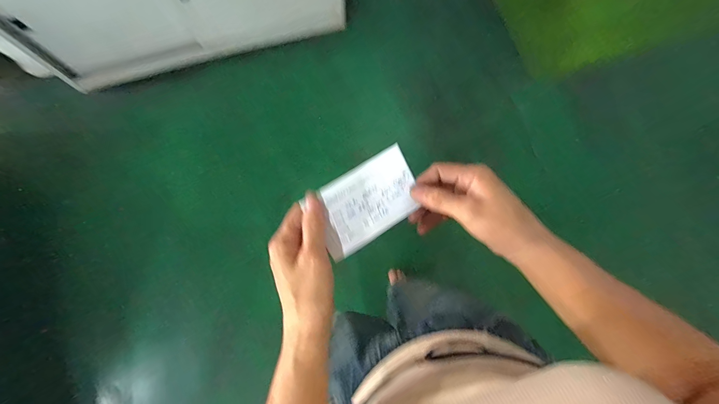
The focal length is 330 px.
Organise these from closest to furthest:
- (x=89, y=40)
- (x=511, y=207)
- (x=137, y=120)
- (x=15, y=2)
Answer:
(x=511, y=207)
(x=15, y=2)
(x=89, y=40)
(x=137, y=120)

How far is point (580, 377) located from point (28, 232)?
2.062 meters

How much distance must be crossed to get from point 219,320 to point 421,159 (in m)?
1.159

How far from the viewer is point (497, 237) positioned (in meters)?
0.289

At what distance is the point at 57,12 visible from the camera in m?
1.220

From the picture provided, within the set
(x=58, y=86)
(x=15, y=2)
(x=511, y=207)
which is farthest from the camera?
(x=58, y=86)

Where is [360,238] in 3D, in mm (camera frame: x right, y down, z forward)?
(1, 34, 314)

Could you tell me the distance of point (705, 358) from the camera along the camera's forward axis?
10.72 inches

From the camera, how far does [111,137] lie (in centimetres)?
163.8

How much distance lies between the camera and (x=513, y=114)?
1.416 meters

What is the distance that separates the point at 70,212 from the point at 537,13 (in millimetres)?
2417

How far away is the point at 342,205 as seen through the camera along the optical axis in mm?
305

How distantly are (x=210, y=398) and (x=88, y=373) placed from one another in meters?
0.421

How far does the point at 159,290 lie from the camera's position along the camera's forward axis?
129.2 cm

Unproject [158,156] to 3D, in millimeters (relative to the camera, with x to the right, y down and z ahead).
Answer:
(-1062, -242, 1768)

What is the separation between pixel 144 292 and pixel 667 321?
146.9 centimetres

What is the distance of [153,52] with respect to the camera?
149.1cm

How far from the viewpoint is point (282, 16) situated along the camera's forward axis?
1465mm

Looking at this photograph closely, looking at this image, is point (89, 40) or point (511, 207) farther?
point (89, 40)

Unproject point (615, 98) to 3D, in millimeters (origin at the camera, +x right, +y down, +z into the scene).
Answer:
(921, -372, 1205)

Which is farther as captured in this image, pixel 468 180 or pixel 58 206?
pixel 58 206

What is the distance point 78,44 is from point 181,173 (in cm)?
70.5

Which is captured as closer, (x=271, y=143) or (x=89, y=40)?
(x=89, y=40)
